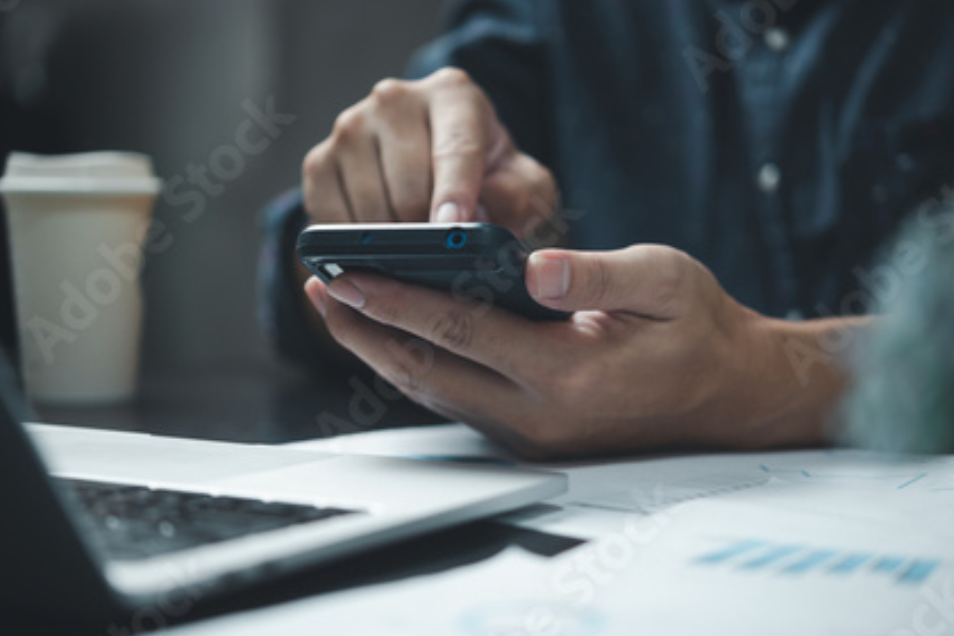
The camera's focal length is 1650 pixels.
Operator: Guess how far the point at (314, 344) is from the lens.
1: 42.7 inches
2: 24.2 inches
Robot: 1
Operator: Range to the paper coffee cup?
1: 17.1 inches
2: 35.8 inches
3: 3.9 inches
4: 8.2 inches
Robot: 2
Operator: What's the camera depth reading for the white cup lid?
1: 35.9 inches
2: 162.1 inches
3: 344.3 inches
4: 76.3 inches
Robot: 1
Operator: Not the pixel distance, the real one: how far is the white cup lid at (80, 173) from the point at (512, 212)?
1: 48.9 inches
2: 16.3 inches
3: 9.4 inches
4: 28.3 inches
Robot: 3
Operator: what depth is the point at (641, 325) at
1: 13.0 inches
2: 28.6 inches
Robot: 2
